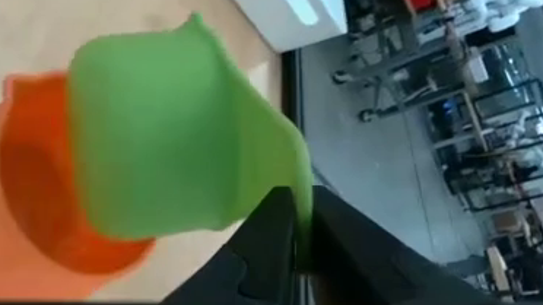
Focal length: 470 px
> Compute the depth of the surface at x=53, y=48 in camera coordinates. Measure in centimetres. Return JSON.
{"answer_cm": 25.2}
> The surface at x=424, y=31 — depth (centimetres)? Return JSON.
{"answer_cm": 360.4}
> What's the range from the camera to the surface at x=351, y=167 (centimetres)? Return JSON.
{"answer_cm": 337.6}
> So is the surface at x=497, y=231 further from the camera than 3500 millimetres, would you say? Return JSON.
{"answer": true}
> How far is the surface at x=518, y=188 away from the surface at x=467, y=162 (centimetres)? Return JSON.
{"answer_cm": 53.2}
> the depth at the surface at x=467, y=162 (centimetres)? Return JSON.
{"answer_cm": 503.5}
